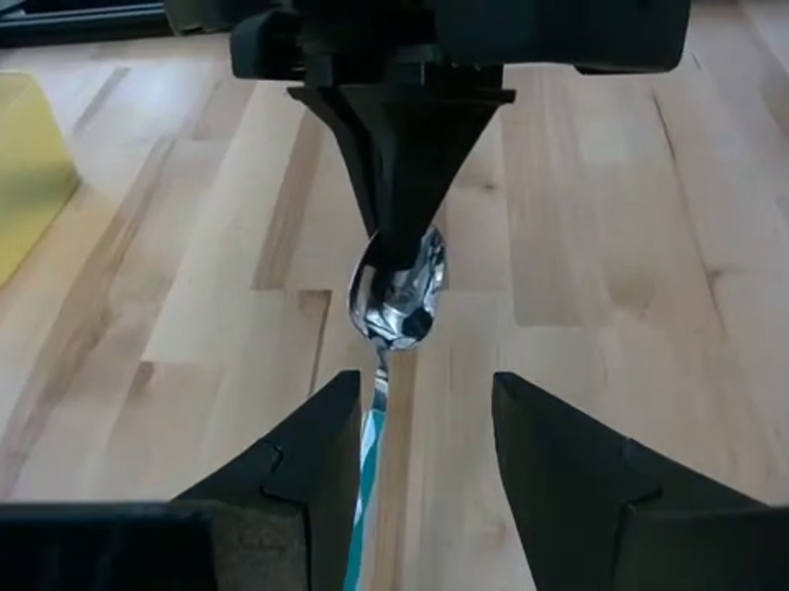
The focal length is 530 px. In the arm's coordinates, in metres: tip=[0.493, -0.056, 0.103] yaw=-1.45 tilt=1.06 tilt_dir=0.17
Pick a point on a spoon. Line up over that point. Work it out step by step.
Spoon: pixel (392, 294)
Where the gripper would land: (436, 545)
Gap right in the image ≈ -0.011 m
Gap up in the image ≈ 0.084 m
Image right, in the arm's axes = (cos(yaw), sin(yaw)) = (cos(-1.45), sin(-1.45)) = (0.121, -0.993)
Image up, in the arm's axes = (-sin(yaw), cos(yaw)) = (0.993, 0.121)
Move = gap right × image right + gap up × image up = -0.011 × (0.121, -0.993) + 0.084 × (0.993, 0.121) = (0.082, 0.021) m
Target = tip + move = (0.493, -0.056) + (0.082, 0.021) = (0.575, -0.035) m
Distance to move = √(0.082² + 0.021²) = 0.085 m
Lined up before moving (within 0.02 m)? 0.085 ≥ 0.02, so no
